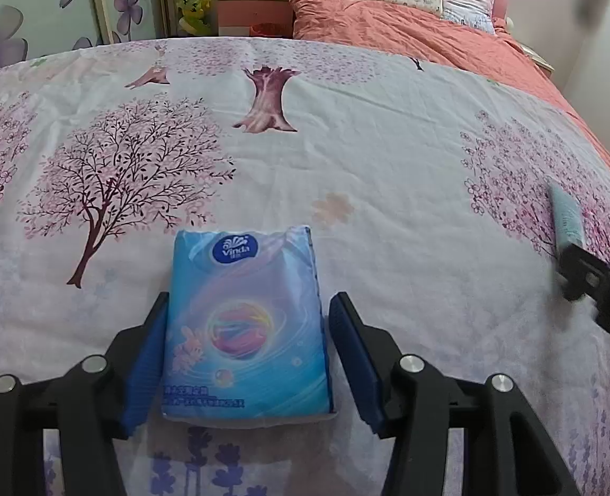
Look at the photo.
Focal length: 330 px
Question: What's the 3D distance the surface at (20, 87) to the tree-print sheet near (204, 133)?
Answer: 9.9 in.

Question: What's the 3D distance the surface at (290, 17) to the surface at (352, 56)?
Answer: 61.0 in.

Question: What's the 3D distance the surface at (16, 279) to the surface at (423, 139)?
Answer: 10.2 in.

Question: What's the 3D distance the surface at (477, 277) to the surface at (326, 63)?
Answer: 8.8 in.

